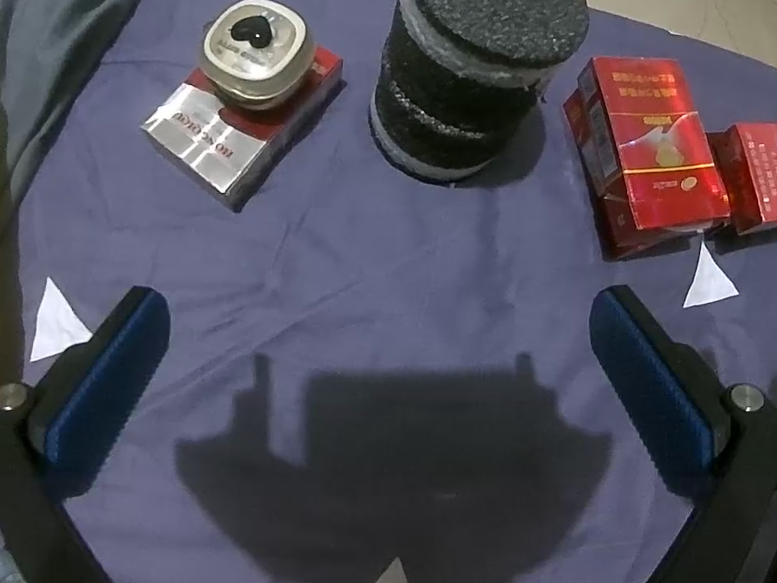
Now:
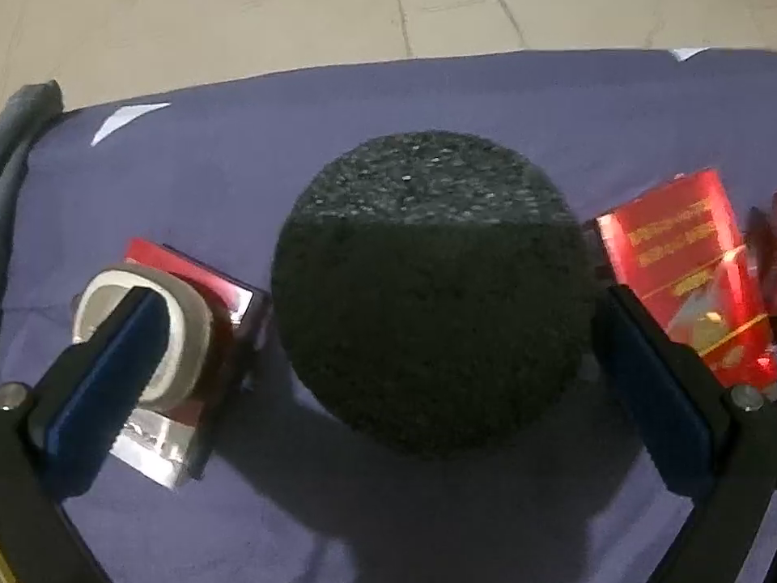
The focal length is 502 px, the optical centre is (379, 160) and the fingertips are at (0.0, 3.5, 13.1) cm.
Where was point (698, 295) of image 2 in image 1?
[662, 130]
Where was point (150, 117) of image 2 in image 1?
out of view
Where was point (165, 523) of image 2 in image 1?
[184, 252]
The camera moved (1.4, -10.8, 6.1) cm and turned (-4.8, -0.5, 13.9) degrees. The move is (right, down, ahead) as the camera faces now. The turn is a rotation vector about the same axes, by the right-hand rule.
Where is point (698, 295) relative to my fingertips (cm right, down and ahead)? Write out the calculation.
Match in image 1: (662, 130)
Lens distortion: too large to triangulate
Depth ≈ 14.1 cm
Right of the camera ≈ 10.9 cm
Down from the camera ≈ 4.6 cm
From the fingertips = (right, down, depth) − fingertips = (10.9, 4.6, 14.1) − (0.0, 3.5, 13.1) = (10.9, 1.1, 1.0) cm
Is that point where the fingertips would close? no
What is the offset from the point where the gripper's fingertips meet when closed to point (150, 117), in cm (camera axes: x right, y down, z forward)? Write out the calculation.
Match in image 1: out of view, so can't triangulate
Depth ≈ 21.5 cm
Right of the camera ≈ -10.6 cm
Down from the camera ≈ -2.0 cm
From the fingertips = (right, down, depth) − fingertips = (-10.6, -2.0, 21.5) − (0.0, 3.5, 13.1) = (-10.6, -5.5, 8.4) cm
Is that point where the fingertips would close? no
